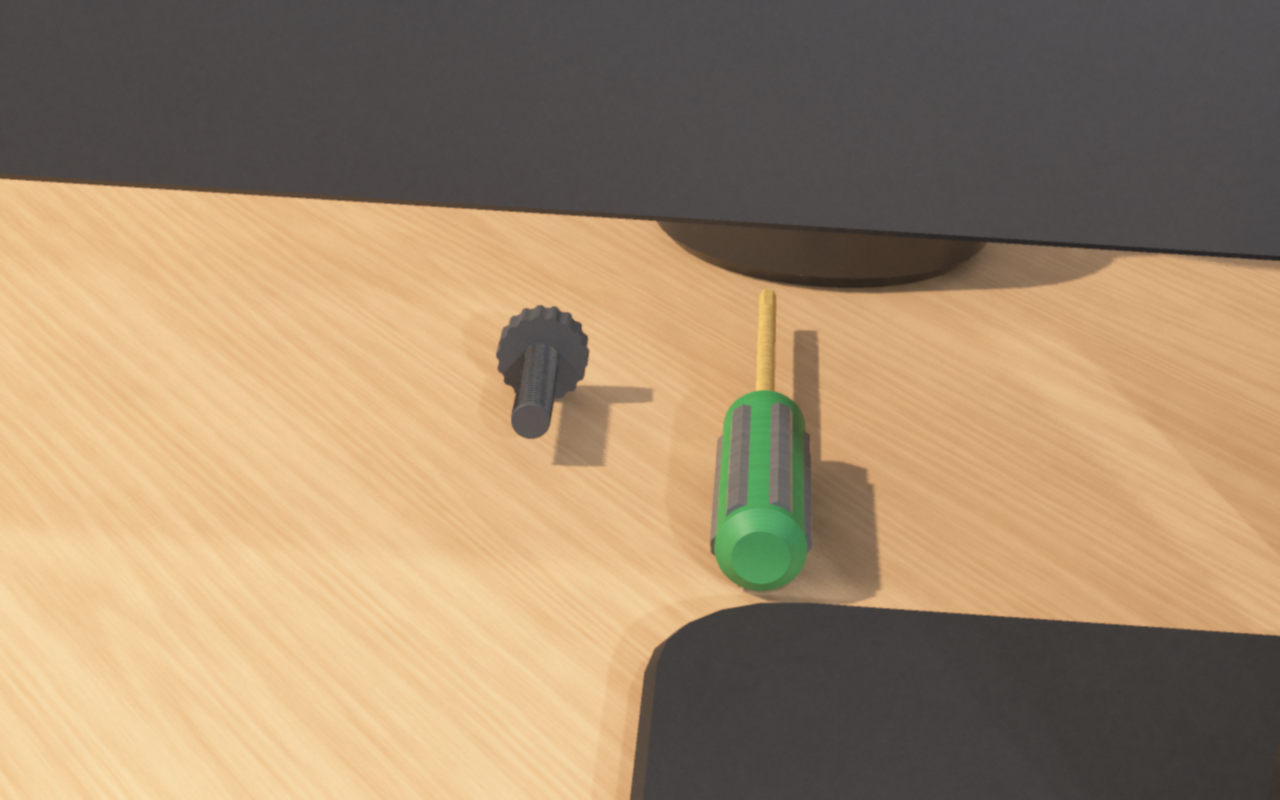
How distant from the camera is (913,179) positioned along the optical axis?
268 millimetres

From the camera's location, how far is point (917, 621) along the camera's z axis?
15.14 inches

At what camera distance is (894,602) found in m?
0.411

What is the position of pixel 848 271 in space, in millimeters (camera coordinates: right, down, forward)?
(50, -31, 550)

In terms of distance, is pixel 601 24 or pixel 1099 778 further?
pixel 1099 778

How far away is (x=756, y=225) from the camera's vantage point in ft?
0.892

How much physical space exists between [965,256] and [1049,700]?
21.9 centimetres

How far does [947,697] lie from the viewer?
362mm

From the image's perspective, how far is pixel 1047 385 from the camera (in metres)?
0.507

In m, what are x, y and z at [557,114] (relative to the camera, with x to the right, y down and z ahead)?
(-0.010, -0.033, 0.267)

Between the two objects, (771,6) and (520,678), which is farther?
(520,678)

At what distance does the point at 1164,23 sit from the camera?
0.259 metres

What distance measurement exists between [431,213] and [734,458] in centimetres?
18.9

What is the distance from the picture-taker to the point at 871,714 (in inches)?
14.04

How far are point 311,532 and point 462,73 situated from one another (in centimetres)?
17.6

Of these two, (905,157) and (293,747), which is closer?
(905,157)

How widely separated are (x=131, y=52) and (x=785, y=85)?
76mm
